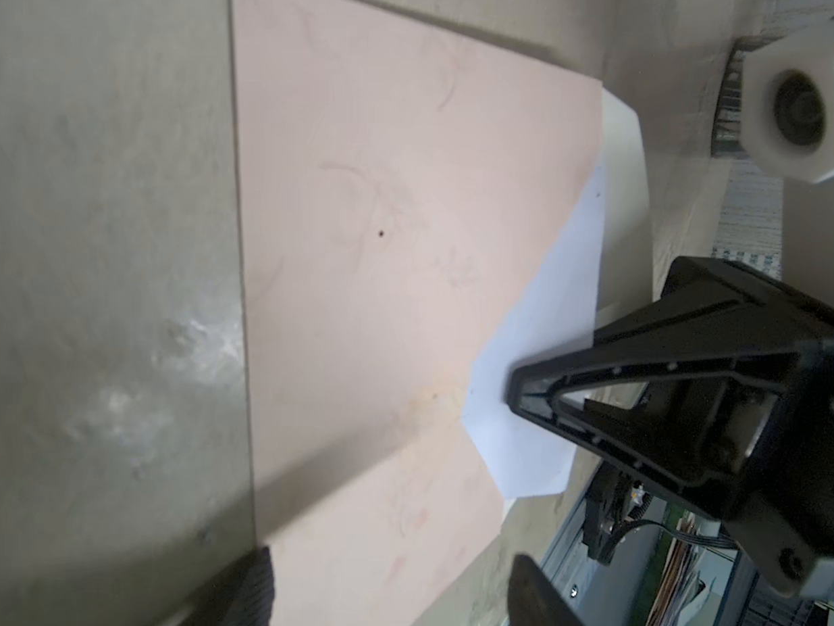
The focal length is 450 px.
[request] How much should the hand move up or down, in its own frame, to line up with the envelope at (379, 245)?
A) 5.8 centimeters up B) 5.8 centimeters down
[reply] A
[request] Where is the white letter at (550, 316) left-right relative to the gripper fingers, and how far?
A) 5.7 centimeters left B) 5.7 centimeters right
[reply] B
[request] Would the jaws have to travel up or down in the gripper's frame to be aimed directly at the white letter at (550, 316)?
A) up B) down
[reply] A
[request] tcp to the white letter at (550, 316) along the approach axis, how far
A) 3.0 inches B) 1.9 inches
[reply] A
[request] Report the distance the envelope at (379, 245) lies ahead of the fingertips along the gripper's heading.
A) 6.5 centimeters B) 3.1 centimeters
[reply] B
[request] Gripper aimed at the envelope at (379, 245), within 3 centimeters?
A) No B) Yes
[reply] A
